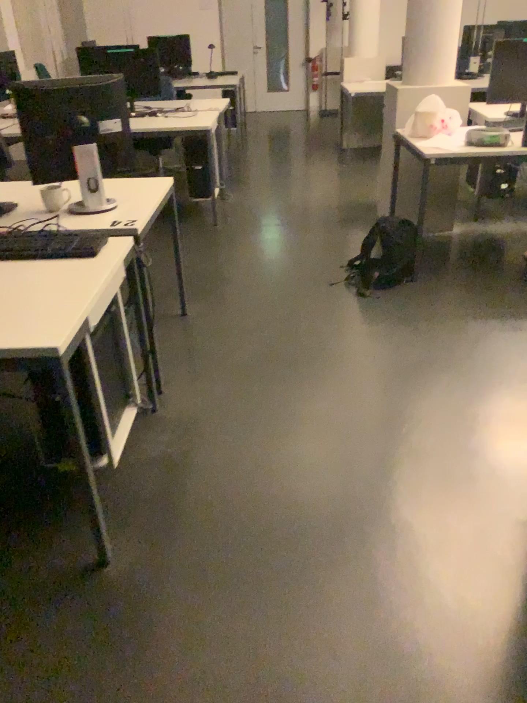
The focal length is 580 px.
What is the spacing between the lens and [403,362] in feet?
8.68

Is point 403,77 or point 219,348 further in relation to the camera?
point 403,77

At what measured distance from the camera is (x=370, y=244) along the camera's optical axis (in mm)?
3303

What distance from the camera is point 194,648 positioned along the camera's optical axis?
1.46m

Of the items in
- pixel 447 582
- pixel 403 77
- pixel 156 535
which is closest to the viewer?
pixel 447 582

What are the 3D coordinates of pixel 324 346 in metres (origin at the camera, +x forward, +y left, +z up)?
(2.80, -0.30, -0.01)

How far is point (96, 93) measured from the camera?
2.22m

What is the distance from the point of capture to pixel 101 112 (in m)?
2.26

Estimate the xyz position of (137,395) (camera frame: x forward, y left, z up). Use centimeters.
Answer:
(232, 50, -21)

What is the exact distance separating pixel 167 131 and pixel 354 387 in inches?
112

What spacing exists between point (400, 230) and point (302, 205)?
70.2 inches

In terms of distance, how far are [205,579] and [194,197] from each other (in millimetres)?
3577

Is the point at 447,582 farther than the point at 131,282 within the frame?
No

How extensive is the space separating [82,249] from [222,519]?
1.00 m

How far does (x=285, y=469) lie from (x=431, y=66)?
9.99 feet

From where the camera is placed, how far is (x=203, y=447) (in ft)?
7.10

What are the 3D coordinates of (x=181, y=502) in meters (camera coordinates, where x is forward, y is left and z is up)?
(1.91, 0.27, -0.52)

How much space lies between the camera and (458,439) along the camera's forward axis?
7.03 feet

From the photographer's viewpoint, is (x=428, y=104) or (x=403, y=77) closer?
(x=428, y=104)

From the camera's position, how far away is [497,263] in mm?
3646

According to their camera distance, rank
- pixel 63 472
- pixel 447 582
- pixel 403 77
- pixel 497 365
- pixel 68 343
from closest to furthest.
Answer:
pixel 68 343 → pixel 447 582 → pixel 63 472 → pixel 497 365 → pixel 403 77

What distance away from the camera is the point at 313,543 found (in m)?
1.74

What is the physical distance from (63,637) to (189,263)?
8.82 ft
